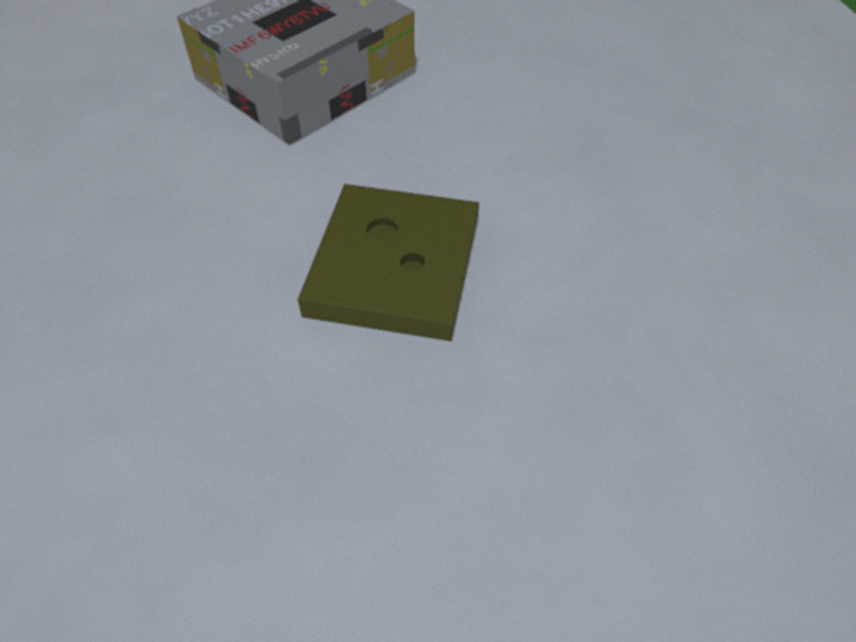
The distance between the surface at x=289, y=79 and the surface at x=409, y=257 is 10 centimetres.
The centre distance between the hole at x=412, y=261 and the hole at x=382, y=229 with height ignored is 2 centimetres.
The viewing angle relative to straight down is 38°.
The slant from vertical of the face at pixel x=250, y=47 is 90°.
